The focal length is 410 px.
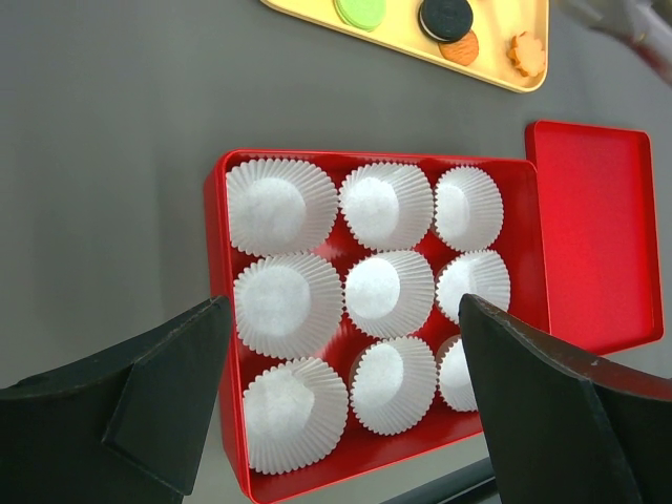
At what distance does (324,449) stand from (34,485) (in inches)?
9.10

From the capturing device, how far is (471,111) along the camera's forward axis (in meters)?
0.377

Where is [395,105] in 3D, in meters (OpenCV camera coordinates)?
(0.045, -0.122, 0.341)

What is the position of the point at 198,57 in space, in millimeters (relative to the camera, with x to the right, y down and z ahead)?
(-96, -132, 275)

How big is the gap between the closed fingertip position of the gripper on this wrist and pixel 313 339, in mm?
132

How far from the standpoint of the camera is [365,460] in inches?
10.34

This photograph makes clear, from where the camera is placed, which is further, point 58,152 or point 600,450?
point 58,152

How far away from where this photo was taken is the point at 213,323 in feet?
0.431

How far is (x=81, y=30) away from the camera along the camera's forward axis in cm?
24.6

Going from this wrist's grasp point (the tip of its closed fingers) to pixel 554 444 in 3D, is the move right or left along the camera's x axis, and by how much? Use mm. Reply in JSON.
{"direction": "right", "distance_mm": 41}

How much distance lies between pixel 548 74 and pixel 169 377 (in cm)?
46.7

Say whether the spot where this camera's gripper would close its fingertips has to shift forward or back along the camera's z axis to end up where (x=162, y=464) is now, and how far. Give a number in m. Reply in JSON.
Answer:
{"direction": "back", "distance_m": 0.054}

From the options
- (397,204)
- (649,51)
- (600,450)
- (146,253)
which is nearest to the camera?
(600,450)

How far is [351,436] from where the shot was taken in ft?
0.952

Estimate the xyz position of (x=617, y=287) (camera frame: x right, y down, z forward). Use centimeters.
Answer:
(31.4, 3.9, 46.0)

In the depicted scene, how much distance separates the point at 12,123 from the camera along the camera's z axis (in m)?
0.230

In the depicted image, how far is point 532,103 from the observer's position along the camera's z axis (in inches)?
16.22

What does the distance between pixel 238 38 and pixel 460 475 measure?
0.397m

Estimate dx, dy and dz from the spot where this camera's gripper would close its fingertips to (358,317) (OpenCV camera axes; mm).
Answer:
(11, 27, 139)

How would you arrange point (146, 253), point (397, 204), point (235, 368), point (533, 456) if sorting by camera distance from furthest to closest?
point (397, 204)
point (146, 253)
point (235, 368)
point (533, 456)

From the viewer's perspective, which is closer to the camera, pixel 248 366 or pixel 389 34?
pixel 248 366

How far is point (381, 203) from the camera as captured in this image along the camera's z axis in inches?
12.56

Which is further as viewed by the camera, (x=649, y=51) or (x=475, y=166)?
(x=649, y=51)

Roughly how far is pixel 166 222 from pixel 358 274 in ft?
0.433

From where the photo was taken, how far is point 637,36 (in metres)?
0.494

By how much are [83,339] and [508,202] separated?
0.328 m

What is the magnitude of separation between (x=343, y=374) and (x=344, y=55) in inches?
9.68
